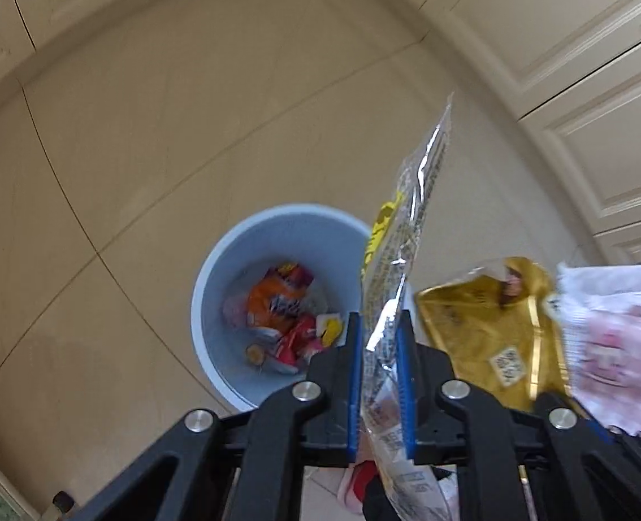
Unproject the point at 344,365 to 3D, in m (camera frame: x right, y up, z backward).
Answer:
(0.006, -0.029, -0.092)

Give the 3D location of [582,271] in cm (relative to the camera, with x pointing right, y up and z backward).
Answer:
(37.7, -2.3, -40.2)

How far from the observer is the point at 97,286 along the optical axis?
1.731 feet

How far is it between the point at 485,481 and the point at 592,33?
0.82 m

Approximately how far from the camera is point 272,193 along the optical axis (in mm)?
639

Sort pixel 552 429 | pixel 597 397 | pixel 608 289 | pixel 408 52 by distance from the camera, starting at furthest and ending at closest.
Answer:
pixel 408 52, pixel 608 289, pixel 597 397, pixel 552 429

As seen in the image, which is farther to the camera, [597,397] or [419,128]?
[419,128]

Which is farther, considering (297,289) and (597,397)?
(297,289)

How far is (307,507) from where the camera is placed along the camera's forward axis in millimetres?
557

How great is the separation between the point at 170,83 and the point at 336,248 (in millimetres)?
510

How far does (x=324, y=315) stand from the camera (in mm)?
564

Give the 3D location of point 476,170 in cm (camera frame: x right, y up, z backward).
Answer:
(38.4, 22.4, -78.4)

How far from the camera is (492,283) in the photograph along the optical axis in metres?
0.19

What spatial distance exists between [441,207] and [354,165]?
217 mm

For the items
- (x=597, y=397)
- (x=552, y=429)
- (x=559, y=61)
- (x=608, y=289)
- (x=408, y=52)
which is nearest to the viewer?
(x=552, y=429)

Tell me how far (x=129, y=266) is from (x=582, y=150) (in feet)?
3.37

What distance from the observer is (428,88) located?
0.79 meters

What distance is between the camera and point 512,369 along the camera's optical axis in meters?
0.17

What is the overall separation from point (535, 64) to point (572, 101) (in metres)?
0.13

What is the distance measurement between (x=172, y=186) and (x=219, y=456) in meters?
0.60

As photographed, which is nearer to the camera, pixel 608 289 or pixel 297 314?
pixel 608 289

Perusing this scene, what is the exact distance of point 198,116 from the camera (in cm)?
62.0

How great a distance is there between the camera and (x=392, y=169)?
71.6 centimetres
